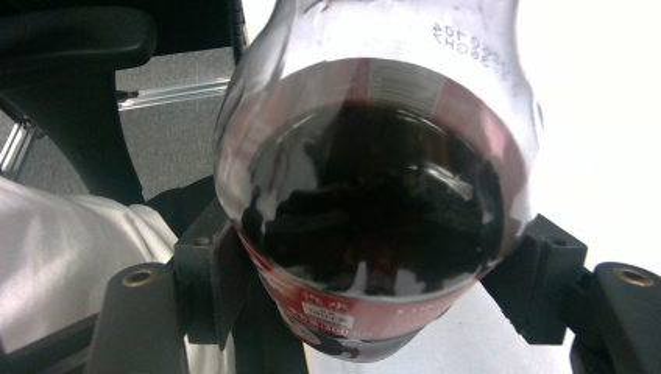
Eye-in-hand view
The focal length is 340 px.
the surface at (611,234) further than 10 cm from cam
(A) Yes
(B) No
A

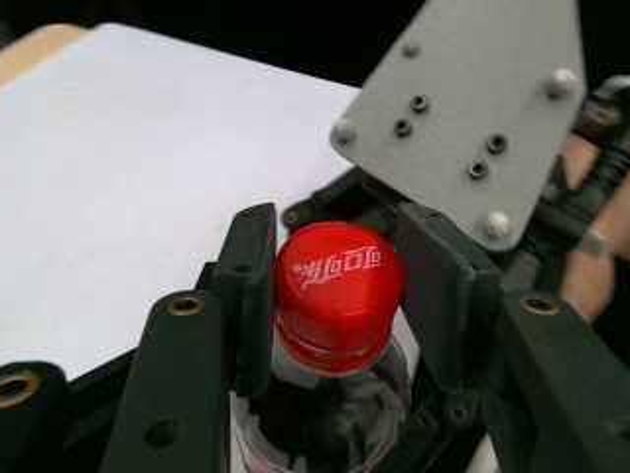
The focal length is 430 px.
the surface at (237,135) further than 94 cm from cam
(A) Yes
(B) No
B

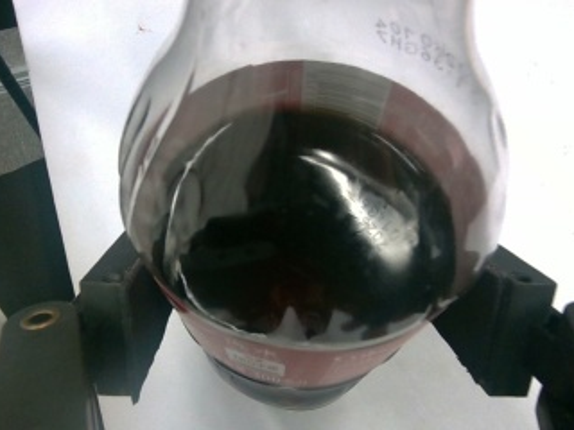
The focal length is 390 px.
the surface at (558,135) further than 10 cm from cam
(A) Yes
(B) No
A

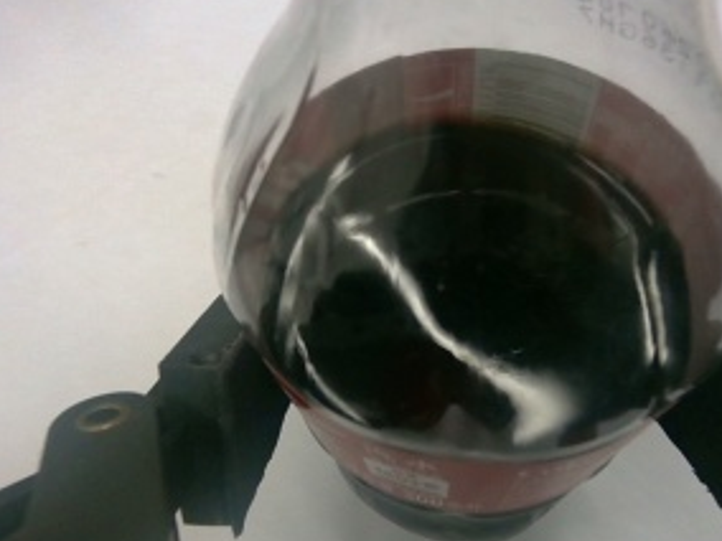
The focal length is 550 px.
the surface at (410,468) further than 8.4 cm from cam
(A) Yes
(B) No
B

